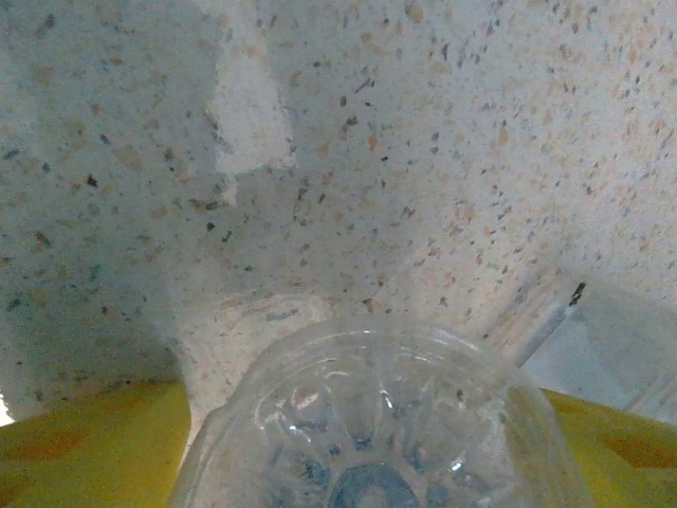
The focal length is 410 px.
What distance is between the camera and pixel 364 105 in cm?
8.9

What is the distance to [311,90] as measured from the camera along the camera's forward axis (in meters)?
0.083

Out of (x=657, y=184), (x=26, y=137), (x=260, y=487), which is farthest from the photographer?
(x=657, y=184)

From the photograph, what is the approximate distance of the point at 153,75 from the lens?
70 millimetres

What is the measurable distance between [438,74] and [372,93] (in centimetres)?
1.7

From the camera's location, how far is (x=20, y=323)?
7.6 centimetres

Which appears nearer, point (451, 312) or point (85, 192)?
point (85, 192)

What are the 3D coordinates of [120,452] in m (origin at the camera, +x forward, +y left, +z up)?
(0.066, 0.035, -0.032)

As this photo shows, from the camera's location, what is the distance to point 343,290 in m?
0.105

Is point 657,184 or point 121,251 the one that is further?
point 657,184

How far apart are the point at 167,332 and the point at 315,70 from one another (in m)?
0.063

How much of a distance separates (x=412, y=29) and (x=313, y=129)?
0.099 feet

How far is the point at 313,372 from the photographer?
3.80 inches

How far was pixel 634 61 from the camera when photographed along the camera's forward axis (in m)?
0.118

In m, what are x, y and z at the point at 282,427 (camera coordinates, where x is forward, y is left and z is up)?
(0.092, 0.012, -0.039)

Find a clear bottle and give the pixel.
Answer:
[381,466]

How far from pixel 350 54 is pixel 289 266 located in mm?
47

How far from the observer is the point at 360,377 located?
0.096 metres
